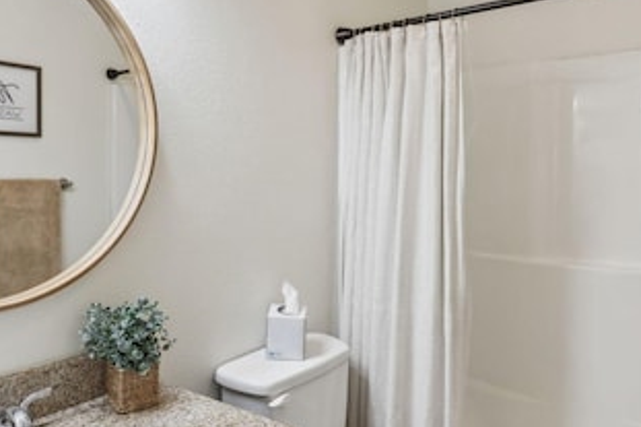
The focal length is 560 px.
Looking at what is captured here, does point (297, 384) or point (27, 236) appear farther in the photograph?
point (297, 384)

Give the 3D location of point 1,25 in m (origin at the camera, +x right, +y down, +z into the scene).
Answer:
(-0.68, -0.40, 1.15)

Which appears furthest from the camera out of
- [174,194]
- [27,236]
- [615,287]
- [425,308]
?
[615,287]

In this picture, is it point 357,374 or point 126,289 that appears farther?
point 357,374

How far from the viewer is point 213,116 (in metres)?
1.59

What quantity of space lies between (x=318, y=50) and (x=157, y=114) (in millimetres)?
757

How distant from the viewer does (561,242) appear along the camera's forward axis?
2409 mm

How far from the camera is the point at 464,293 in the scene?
1.89 m

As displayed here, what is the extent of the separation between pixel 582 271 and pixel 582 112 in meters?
0.66

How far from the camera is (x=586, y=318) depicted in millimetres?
2350

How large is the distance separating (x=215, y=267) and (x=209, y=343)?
0.71ft

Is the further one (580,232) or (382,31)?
(580,232)

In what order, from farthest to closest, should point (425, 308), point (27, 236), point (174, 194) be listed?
point (425, 308)
point (174, 194)
point (27, 236)

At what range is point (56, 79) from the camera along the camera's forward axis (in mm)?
1249

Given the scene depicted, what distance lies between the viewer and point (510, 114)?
2.49 metres

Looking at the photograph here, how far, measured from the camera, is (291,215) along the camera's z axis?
190cm

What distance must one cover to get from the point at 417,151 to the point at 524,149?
83 centimetres

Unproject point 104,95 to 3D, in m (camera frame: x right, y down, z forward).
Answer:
(-0.53, -0.29, 1.33)

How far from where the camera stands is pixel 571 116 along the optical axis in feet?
7.71

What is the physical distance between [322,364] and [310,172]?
65 cm

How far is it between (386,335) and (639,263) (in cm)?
111

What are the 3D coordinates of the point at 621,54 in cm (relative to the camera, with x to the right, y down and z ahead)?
(121, -64, 224)

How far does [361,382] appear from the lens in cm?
203
